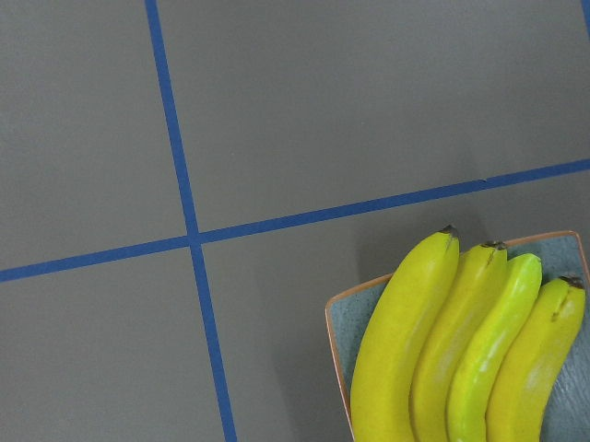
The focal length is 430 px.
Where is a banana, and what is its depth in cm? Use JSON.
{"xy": [537, 354], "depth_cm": 31.0}
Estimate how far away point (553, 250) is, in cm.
33.5
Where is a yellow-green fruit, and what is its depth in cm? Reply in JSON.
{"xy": [480, 278], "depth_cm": 30.4}
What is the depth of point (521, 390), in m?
0.310
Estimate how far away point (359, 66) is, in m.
0.395
